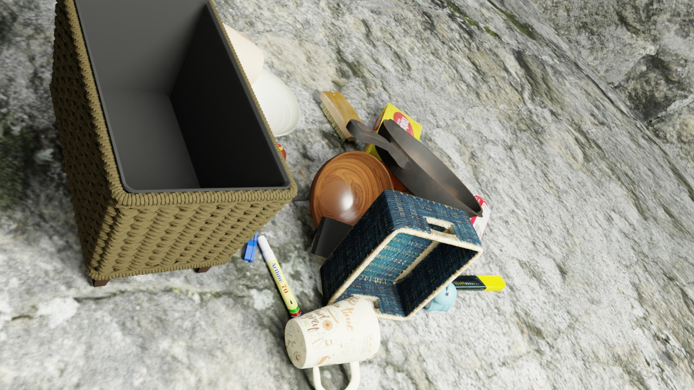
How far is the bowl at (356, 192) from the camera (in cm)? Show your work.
Opposite edges: (310, 188), (393, 188)
True span across the line of sight ~ 13.0 cm
Apparent span = 393 - 310 = 83 px
Focal length ~ 500 px
Depth = focal length * true span / apparent span = 500 * 13.0 / 83 = 78.3 cm
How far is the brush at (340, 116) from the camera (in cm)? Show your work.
Opposite edges: (321, 91), (355, 139)
True span across the line of sight ~ 11.4 cm
Apparent span = sqrt((355 - 321)**2 + (139 - 91)**2) = 59 px
Depth = focal length * true span / apparent span = 500 * 11.4 / 59 = 96.6 cm
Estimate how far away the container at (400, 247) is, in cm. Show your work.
Opposite edges: (418, 197), (326, 304)
True span across the line of sight ~ 19.2 cm
Apparent span = sqrt((418 - 326)**2 + (304 - 197)**2) = 141 px
Depth = focal length * true span / apparent span = 500 * 19.2 / 141 = 68.1 cm
